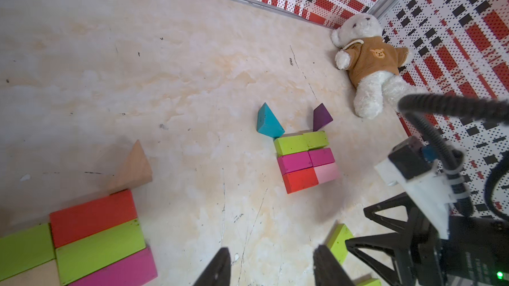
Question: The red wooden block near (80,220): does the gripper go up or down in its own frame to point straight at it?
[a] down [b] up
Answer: [a] down

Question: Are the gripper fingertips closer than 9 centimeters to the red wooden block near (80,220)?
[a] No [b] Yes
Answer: [a] No

